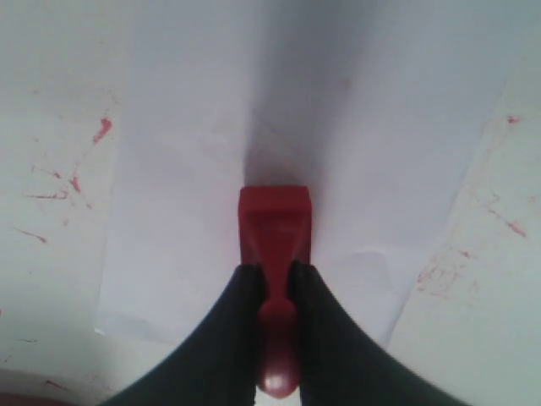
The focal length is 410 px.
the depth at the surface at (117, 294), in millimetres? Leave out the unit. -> 151
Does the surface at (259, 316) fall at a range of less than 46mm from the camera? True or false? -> false
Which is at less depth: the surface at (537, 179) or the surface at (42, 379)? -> surface at (537, 179)
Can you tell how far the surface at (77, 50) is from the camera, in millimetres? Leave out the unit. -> 118
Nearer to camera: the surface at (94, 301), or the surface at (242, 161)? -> surface at (242, 161)
